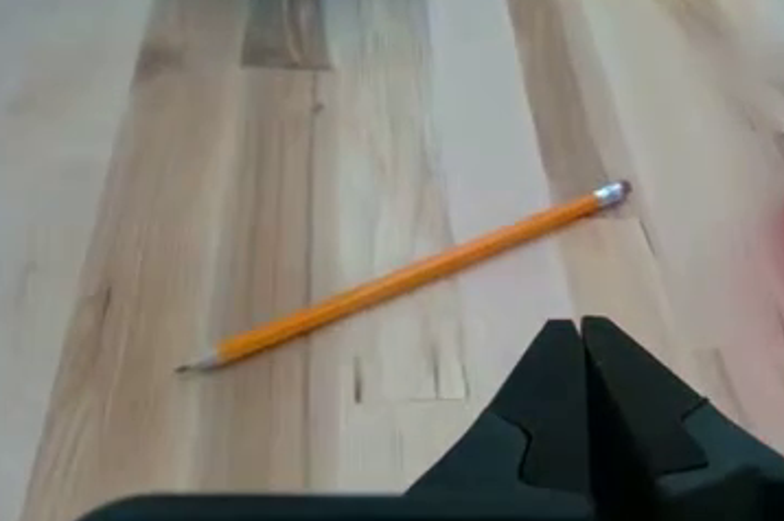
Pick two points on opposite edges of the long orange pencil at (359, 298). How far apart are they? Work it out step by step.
True size ≈ 19.2 cm
Endpoints: (178, 372), (629, 189)
Size in pixels = √((629 - 178)² + (372 - 189)²) = 487 px
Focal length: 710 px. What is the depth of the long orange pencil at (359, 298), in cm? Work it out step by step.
Distance from the camera = focal length · true size / size in pixels = 710 · 19.2 / 487 = 28.0 cm
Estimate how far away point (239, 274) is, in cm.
25.6
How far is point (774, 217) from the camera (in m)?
0.32
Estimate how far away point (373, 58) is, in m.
0.34
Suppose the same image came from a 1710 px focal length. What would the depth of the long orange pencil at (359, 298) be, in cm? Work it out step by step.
Distance from the camera = focal length · true size / size in pixels = 1710 · 19.2 / 487 = 67.4 cm
